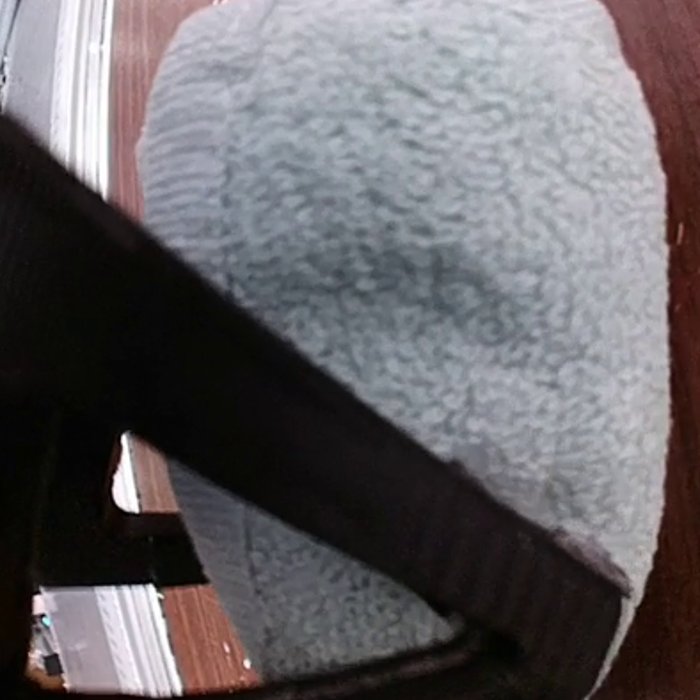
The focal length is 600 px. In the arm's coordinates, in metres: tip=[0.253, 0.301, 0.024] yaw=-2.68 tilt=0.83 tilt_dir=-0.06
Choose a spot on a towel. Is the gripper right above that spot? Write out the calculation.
Towel: at (397, 153)
Where the gripper would land: (482, 614)
Gap right in the image ≈ 0.028 m, ignoring height (the point only appears left of the landing spot because of the viewpoint)
Gap up in the image ≈ 0.071 m
Image right, in the arm's axes = (cos(yaw), sin(yaw)) = (cos(-2.68), sin(-2.68)) = (-0.895, -0.445)
Image up, in the arm's axes = (-sin(yaw), cos(yaw)) = (0.445, -0.895)
Move = gap right · image right + gap up · image up = 0.028 · (-0.895, -0.445) + 0.071 · (0.445, -0.895) = (0.007, -0.076) m
New position = tip + move = (0.253, 0.301) + (0.007, -0.076) = (0.260, 0.225) m
Distance to move = √(0.007² + (-0.076)²) = 0.076 m
Lined up (within 0.02 m)? 0.076 ≥ 0.02, so no
